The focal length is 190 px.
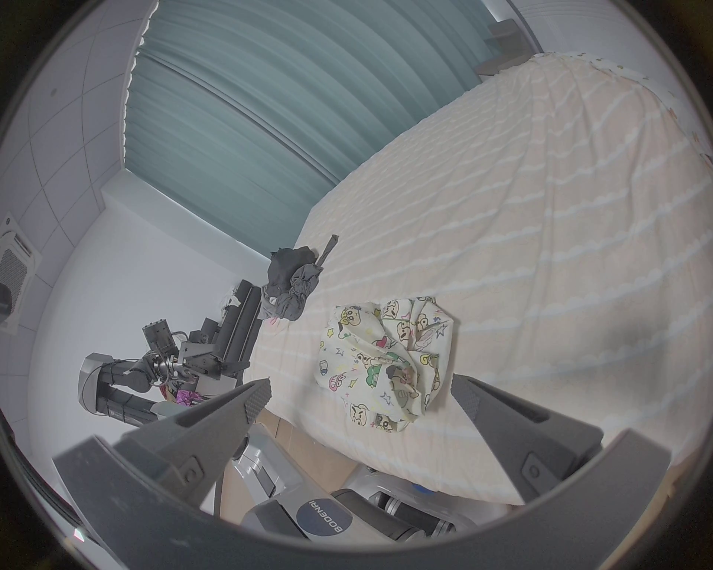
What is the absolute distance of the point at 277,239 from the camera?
2.279 meters

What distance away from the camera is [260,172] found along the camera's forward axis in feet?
5.018

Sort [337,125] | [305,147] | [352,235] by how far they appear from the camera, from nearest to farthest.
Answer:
[352,235] → [337,125] → [305,147]

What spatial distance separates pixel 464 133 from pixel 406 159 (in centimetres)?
28.0

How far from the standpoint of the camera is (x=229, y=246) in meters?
2.240

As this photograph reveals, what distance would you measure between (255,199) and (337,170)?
0.945 metres

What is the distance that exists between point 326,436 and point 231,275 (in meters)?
2.480

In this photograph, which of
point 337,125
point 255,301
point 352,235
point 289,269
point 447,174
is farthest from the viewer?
point 255,301

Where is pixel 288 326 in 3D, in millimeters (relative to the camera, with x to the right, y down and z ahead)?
(-283, 174, 771)

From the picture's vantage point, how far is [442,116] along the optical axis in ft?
2.269

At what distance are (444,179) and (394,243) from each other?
0.803 ft

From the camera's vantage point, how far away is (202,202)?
1806 millimetres

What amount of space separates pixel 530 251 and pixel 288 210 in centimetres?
207.3

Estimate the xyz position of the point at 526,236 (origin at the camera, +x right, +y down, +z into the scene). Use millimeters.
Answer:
(287, -83, 252)

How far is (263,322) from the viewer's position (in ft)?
3.470

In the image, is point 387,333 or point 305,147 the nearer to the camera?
point 387,333

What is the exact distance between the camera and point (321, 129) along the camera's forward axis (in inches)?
47.78

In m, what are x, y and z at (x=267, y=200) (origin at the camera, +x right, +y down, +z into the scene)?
(-0.928, -0.881, 1.804)

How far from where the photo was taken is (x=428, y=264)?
392 millimetres

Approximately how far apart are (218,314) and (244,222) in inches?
47.74

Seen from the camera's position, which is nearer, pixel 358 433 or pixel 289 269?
pixel 358 433

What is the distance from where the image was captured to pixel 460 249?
1.137 ft

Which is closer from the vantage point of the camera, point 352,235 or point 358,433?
point 358,433
